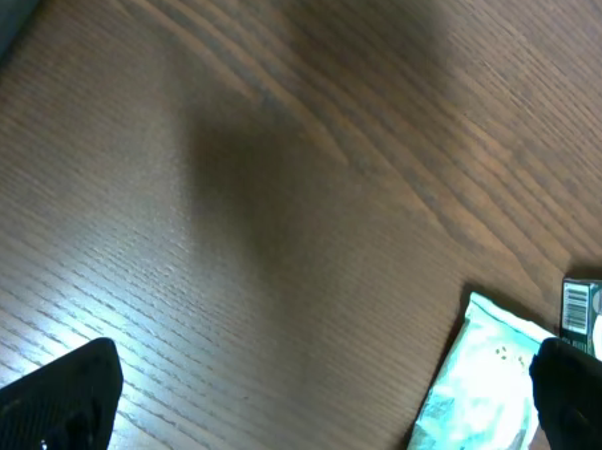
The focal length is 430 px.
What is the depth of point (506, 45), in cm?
27.7
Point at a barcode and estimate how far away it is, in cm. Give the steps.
Position in the image: (574, 315)
Endpoints: (575, 284), (575, 331)
Span in pixels = 331 - 284 = 47 px
Actual span ~ 3.0 cm
Distance = focal length * actual span / span in pixels = 430 * 3.0 / 47 = 27.4 cm
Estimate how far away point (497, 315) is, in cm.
25.6
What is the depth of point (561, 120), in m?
0.289
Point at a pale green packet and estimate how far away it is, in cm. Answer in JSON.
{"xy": [480, 412], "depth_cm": 24.0}
